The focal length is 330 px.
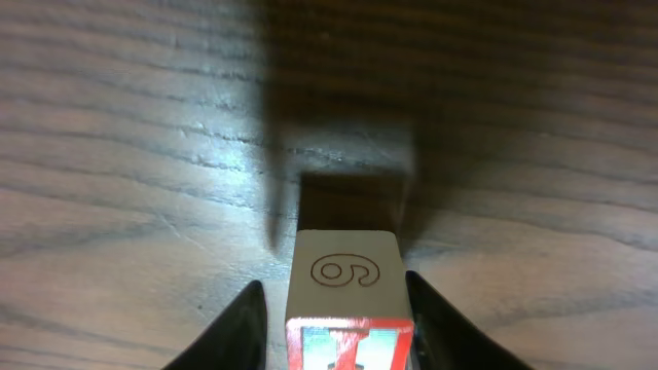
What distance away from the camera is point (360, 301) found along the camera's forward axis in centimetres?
7.7

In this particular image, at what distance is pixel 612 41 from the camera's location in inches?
2.80

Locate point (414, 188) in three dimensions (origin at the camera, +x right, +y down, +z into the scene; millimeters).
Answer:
(25, 1, 92)

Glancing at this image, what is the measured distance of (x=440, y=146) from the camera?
0.280 feet

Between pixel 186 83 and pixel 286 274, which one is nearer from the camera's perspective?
pixel 186 83

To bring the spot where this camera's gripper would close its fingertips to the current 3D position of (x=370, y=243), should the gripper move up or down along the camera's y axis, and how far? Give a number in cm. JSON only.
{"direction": "up", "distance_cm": 1.8}

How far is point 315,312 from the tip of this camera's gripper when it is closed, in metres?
0.021

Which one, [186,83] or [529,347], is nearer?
[186,83]

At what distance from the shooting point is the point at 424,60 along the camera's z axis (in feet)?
0.244

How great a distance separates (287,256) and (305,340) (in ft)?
0.113

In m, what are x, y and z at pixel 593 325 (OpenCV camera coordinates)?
(0.099, 0.052, 0.122)

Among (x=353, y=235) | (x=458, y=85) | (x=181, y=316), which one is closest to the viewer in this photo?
(x=458, y=85)

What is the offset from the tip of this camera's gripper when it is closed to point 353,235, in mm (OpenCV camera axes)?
(8, -20, 3)

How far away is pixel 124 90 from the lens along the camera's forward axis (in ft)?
0.261

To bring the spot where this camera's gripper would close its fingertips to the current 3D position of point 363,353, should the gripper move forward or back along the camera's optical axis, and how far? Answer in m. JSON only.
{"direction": "back", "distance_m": 0.017}

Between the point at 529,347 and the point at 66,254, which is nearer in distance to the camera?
the point at 66,254

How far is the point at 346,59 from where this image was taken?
75 mm

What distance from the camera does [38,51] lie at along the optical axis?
7.5cm

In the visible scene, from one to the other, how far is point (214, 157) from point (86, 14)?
0.133 feet

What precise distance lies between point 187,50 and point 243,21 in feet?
0.048

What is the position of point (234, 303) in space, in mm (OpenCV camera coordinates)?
(-21, 28, 78)

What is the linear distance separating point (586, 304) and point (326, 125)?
0.369 feet

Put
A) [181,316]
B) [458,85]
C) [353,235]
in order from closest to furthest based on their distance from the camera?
1. [458,85]
2. [353,235]
3. [181,316]

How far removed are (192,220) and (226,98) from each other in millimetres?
41

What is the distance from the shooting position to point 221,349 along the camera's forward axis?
62 mm

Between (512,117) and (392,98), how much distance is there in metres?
0.030

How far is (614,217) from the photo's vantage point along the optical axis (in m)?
0.096
